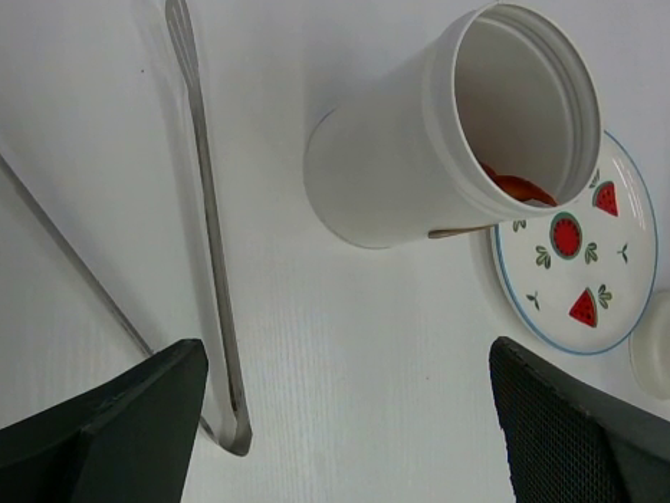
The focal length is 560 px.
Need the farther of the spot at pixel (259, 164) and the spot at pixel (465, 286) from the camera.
The spot at pixel (465, 286)
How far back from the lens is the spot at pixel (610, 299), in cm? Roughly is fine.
51 centimetres
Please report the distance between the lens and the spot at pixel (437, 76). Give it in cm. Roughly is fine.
26 centimetres
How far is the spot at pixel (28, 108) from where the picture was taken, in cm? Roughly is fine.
31 centimetres
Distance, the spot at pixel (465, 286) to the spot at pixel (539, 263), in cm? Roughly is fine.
8 centimetres
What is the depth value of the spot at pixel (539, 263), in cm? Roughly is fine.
47 centimetres
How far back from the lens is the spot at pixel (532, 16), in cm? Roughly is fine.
29 centimetres
